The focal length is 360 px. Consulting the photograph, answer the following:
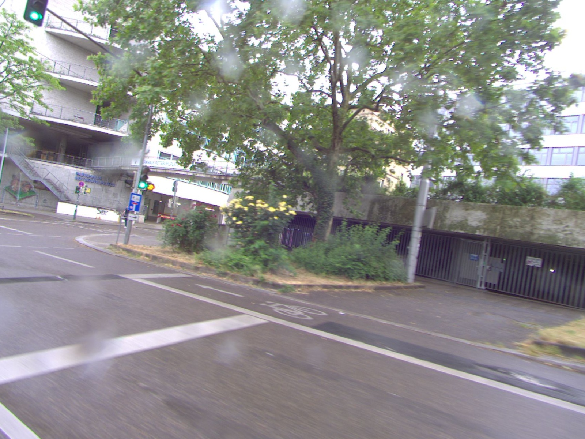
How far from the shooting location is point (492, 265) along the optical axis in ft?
57.6

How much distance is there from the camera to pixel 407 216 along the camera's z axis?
1974cm

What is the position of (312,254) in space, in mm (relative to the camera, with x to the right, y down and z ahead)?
(782, 1293, 13737)

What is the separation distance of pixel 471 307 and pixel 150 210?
47.0m

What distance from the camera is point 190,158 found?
18211 mm

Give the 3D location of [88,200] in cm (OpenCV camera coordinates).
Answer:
(-2113, -190, 3832)

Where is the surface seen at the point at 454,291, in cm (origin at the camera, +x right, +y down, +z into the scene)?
(691, 294, 1503)

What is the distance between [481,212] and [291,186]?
939cm

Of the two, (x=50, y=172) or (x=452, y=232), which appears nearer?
(x=452, y=232)

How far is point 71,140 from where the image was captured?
148ft

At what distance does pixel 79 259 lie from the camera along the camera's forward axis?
1057 centimetres

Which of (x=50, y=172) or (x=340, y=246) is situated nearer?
(x=340, y=246)

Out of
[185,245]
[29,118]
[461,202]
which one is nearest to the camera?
[185,245]

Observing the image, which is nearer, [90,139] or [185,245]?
[185,245]

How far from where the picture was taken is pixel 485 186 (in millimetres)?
18380

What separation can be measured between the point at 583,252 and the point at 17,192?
155 feet

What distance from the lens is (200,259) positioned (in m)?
10.9

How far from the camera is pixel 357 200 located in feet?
60.3

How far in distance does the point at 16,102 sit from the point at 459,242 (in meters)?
36.4

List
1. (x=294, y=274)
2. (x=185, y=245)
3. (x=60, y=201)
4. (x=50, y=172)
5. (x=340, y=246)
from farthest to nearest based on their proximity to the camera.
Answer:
(x=50, y=172) → (x=60, y=201) → (x=340, y=246) → (x=185, y=245) → (x=294, y=274)

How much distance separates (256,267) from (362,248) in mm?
4713

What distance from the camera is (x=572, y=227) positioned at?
14883mm

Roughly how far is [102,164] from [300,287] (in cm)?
4169
